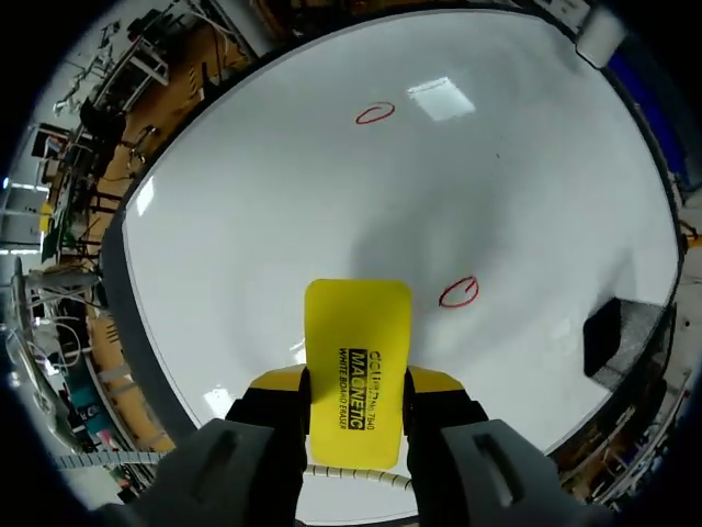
In camera coordinates, the eraser seen at (358, 362) has a depth of 91 mm.
In camera coordinates, the spot at (258, 212) has a depth of 180 mm.
Seen from the camera, the spot at (529, 281) lies at a depth of 148 mm.
The spot at (443, 215) lies at roughly 159 mm from the camera.
The spot at (521, 340) has a depth from the camera of 149 mm.
In the real scene, the spot at (443, 215) and the eraser seen at (358, 362) are separated by 121 mm, point to point.
The estimated depth of the spot at (409, 129) from the camera is 160 mm.
